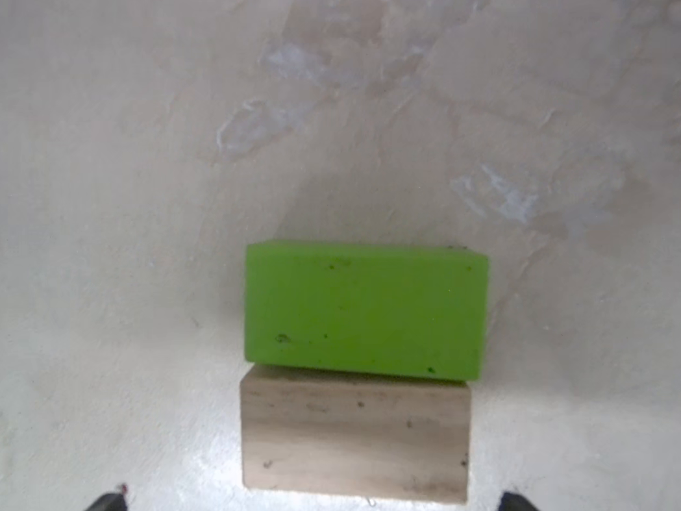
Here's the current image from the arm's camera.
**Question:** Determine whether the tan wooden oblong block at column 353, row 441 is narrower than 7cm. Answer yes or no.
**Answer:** Yes.

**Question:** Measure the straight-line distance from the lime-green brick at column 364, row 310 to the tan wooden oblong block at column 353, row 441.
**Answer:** 3.2cm.

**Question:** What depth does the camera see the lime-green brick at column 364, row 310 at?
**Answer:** 11.0cm.

